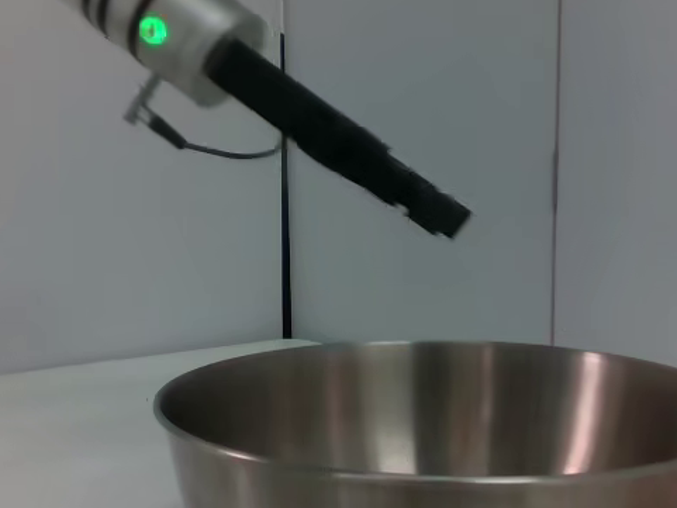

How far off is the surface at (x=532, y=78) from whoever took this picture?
726 millimeters.

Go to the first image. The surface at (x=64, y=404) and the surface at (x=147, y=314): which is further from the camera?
The surface at (x=147, y=314).

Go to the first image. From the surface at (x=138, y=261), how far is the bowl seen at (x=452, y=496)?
741 millimeters.

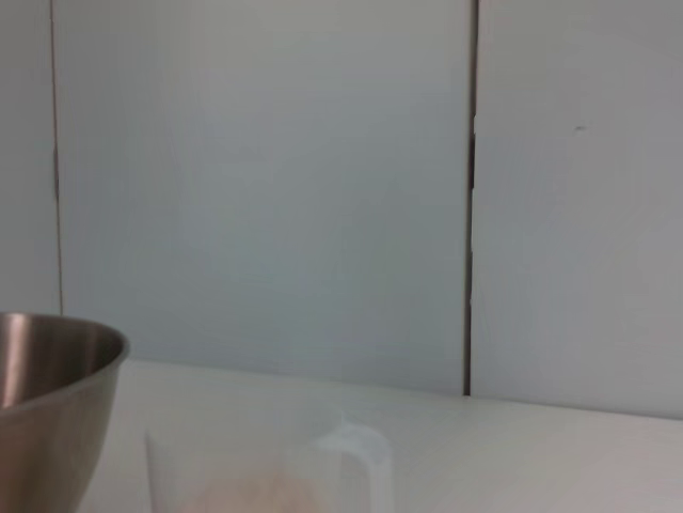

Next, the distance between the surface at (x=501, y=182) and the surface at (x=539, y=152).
34 millimeters.

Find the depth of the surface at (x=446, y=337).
519 millimeters.

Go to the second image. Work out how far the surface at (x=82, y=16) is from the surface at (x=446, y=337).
449 millimeters.

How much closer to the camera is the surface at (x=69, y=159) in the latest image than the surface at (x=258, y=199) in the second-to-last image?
377 millimeters.

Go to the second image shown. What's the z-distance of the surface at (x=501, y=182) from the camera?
488 millimeters.

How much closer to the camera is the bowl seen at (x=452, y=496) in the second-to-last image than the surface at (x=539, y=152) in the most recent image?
258 millimeters.

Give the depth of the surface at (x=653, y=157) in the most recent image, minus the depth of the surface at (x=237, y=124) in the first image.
-534 millimeters.

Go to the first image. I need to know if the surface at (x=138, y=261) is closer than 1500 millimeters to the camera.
Yes.

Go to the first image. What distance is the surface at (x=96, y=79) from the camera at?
870 millimeters.

